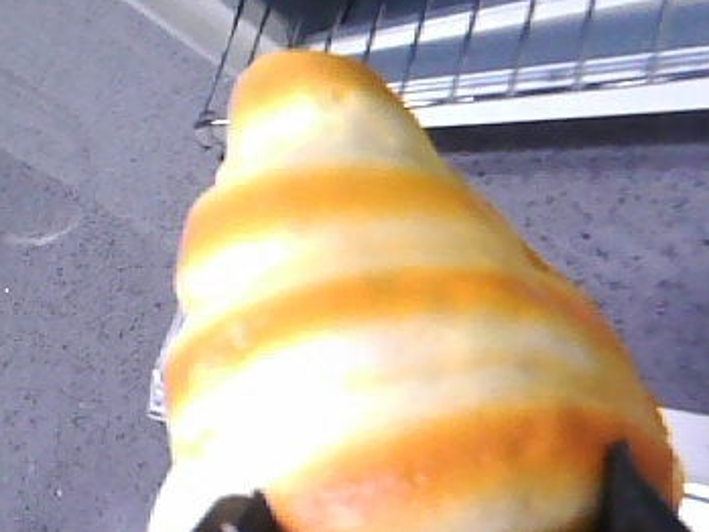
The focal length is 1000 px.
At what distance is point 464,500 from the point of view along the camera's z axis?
0.326ft

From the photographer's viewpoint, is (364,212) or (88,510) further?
(88,510)

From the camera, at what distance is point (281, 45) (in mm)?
423

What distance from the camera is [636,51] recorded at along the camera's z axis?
1.009 feet

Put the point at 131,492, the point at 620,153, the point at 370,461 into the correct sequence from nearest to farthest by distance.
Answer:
1. the point at 370,461
2. the point at 620,153
3. the point at 131,492

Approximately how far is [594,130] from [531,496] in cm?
27.5

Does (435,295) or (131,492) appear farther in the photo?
(131,492)

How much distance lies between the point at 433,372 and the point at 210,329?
0.098ft

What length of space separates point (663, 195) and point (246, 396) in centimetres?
24.3

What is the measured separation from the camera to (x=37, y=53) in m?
0.772

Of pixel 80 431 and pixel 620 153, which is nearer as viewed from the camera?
pixel 620 153

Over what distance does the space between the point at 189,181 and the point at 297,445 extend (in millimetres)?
446

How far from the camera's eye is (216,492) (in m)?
0.112

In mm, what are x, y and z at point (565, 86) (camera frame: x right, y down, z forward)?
(69, -58, 323)

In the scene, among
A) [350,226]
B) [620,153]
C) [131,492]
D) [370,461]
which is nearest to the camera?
[370,461]

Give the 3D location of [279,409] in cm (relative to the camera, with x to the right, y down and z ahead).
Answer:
(-0.8, 1.6, 10.9)

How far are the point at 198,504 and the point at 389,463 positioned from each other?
26mm

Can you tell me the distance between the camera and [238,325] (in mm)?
118

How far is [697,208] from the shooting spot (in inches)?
12.33

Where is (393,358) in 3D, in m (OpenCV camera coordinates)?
(0.004, 0.010, 0.108)

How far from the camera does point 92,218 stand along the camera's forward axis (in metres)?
0.598

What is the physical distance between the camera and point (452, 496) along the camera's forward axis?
9.9 centimetres

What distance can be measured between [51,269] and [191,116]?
0.128m
